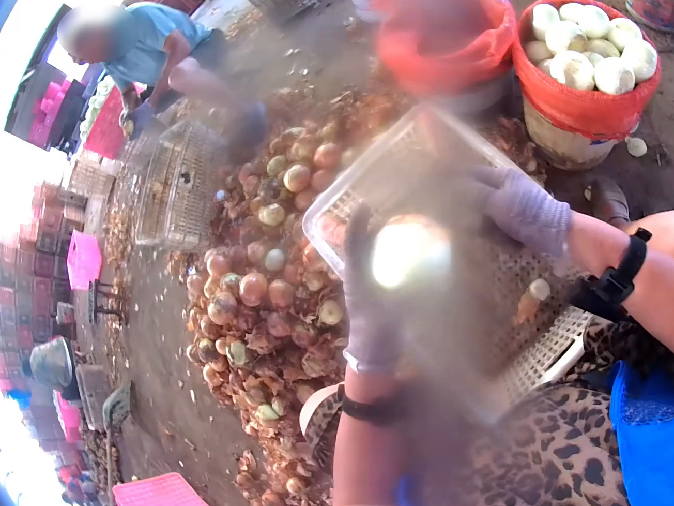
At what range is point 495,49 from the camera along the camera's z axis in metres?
0.44

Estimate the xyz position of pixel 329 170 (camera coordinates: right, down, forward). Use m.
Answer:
(-0.030, -0.259, 0.989)

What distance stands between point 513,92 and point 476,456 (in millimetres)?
762

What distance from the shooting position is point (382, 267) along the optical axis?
30.3 cm

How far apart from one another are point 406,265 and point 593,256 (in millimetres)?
179

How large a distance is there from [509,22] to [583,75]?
18.3 cm

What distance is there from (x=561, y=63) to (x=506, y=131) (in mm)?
309

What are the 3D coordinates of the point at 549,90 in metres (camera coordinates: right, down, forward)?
(0.335, -0.279, 0.390)

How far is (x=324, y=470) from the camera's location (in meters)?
0.37

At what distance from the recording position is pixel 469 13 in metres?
0.56

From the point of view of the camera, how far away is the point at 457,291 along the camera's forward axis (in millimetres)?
716

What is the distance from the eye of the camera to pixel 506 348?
2.089ft

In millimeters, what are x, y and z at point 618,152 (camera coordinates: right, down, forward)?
(745, -284, 580)

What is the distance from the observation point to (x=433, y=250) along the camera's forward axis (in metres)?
0.28

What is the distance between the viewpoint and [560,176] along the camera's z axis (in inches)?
25.18

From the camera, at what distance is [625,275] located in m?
0.20

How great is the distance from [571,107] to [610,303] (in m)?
0.35
